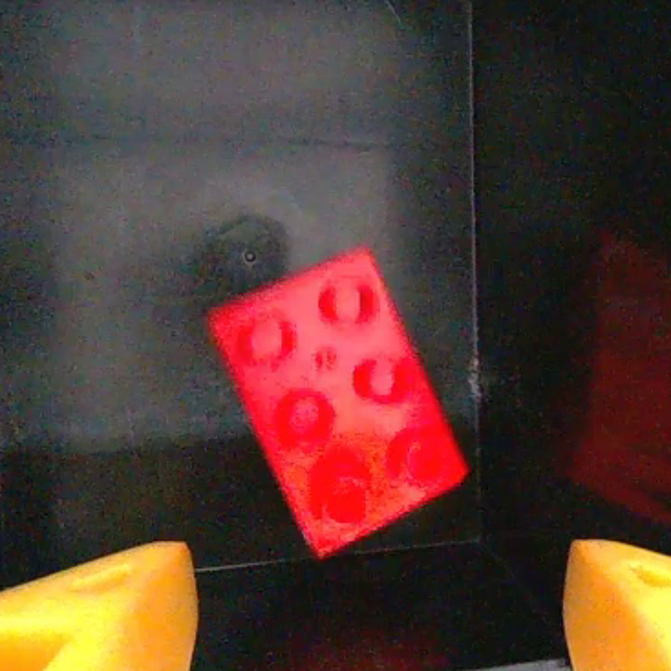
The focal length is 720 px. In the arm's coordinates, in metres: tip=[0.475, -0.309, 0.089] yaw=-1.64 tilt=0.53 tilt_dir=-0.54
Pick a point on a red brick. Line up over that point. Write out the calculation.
Red brick: at (333, 401)
Spot straight below the gripper: (322, 505)
Gap right in the picture ≈ 0.002 m
Gap up in the picture ≈ 0.019 m
Picture right, in the arm's axes = (cos(yaw), sin(yaw)) = (cos(-1.64), sin(-1.64)) = (-0.069, -0.998)
Picture up, in the arm's axes = (-sin(yaw), cos(yaw)) = (0.998, -0.069)
Move = gap right · picture right + gap up · picture up = 0.002 · (-0.069, -0.998) + 0.019 · (0.998, -0.069) = (0.019, -0.003) m
New position = tip + move = (0.475, -0.309) + (0.019, -0.003) = (0.494, -0.312) m
Length of the move = √(0.019² + (-0.003)²) = 0.019 m
Lined up before the move (within 0.02 m)? 0.019 < 0.02, so yes
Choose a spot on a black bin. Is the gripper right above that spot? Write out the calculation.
Black bin: at (165, 106)
Spot straight below the gripper: (322, 505)
Gap right in the picture ≈ -0.028 m
Gap up in the picture ≈ 0.076 m
Picture right, in the arm's axes = (cos(yaw), sin(yaw)) = (cos(-1.64), sin(-1.64)) = (-0.069, -0.998)
Picture up, in the arm's axes = (-sin(yaw), cos(yaw)) = (0.998, -0.069)
Move = gap right · picture right + gap up · picture up = -0.028 · (-0.069, -0.998) + 0.076 · (0.998, -0.069) = (0.078, 0.023) m
New position = tip + move = (0.475, -0.309) + (0.078, 0.023) = (0.553, -0.286) m
Length of the move = √(0.078² + 0.023²) = 0.081 m
Lined up (within 0.02 m)? 0.081 ≥ 0.02, so no
